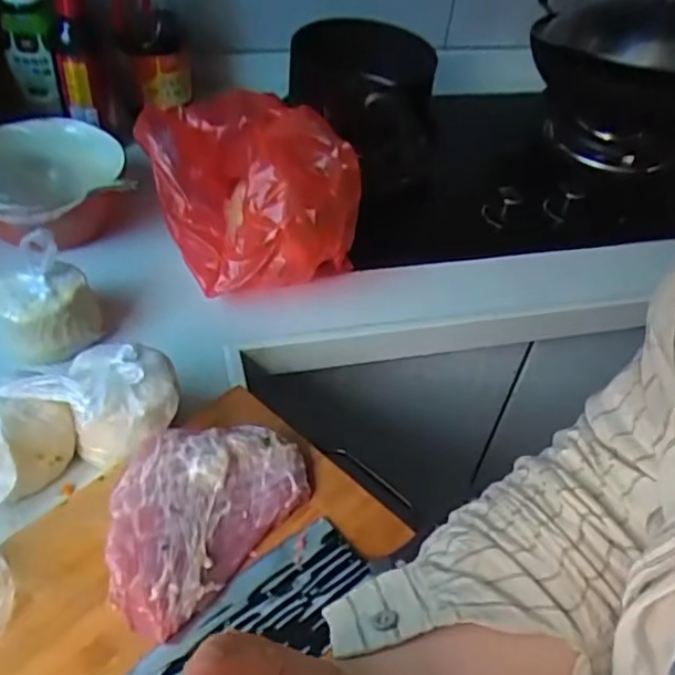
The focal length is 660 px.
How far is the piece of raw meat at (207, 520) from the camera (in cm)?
47.8
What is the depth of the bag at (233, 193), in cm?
71.9
